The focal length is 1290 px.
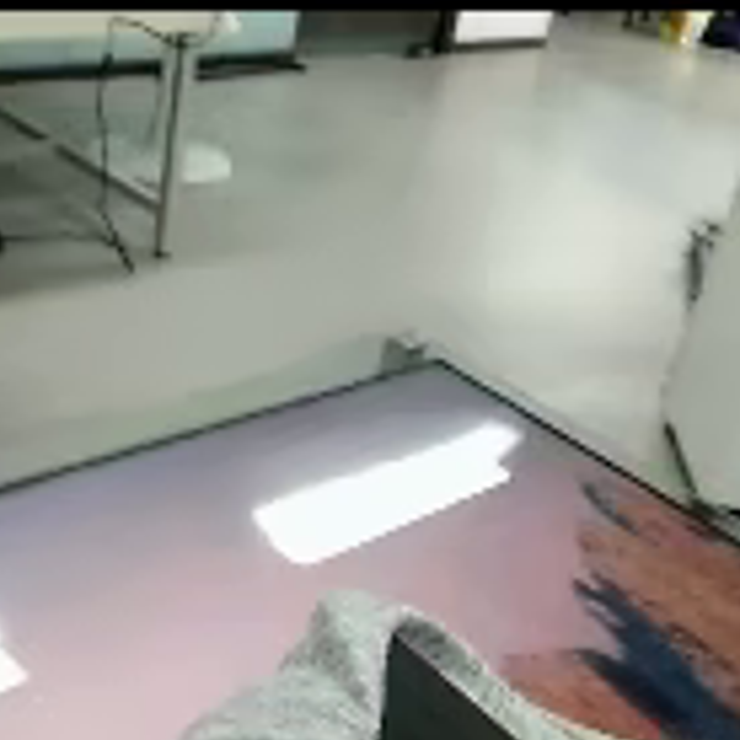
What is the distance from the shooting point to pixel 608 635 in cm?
118.3

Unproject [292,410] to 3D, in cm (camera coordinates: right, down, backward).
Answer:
(-8.8, 4.6, -145.7)

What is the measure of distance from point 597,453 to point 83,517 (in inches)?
23.82

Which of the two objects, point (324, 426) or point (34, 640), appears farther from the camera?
point (324, 426)

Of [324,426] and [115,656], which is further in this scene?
[324,426]

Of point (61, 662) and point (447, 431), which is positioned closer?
point (61, 662)

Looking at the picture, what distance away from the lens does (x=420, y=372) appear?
1.59 metres

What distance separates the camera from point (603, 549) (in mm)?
1312

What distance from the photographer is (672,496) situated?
4.699 ft

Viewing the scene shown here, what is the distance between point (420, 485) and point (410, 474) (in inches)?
0.89

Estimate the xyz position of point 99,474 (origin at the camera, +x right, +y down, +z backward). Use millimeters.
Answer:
(-270, 104, -1278)

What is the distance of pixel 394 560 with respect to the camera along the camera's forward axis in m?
1.23

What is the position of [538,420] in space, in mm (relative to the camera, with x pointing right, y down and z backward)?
(200, 61, -1533)

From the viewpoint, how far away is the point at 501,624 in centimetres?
116.8

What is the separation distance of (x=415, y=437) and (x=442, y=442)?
31mm

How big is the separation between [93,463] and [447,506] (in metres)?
0.36

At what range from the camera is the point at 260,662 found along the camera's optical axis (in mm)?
1065

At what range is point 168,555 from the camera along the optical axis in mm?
1176

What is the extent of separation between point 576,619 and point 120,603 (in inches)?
16.59

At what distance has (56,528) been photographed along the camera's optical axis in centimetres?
118.4

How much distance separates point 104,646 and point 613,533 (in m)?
0.56
